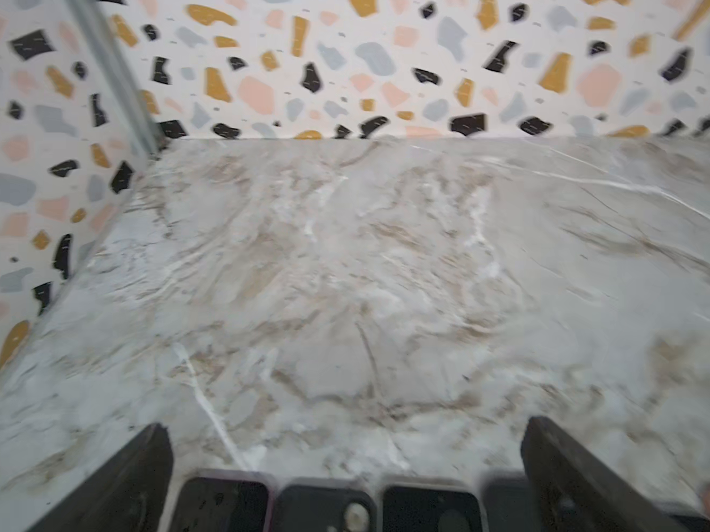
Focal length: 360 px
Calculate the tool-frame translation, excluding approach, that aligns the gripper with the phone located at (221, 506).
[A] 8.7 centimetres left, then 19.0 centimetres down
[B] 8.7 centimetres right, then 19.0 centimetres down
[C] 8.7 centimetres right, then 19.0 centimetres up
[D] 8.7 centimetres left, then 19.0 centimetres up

A

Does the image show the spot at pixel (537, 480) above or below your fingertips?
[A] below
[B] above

A

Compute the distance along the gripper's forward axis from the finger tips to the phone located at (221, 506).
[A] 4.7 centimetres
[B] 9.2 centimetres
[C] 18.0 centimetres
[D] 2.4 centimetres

B

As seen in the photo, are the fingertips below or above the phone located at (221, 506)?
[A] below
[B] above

B

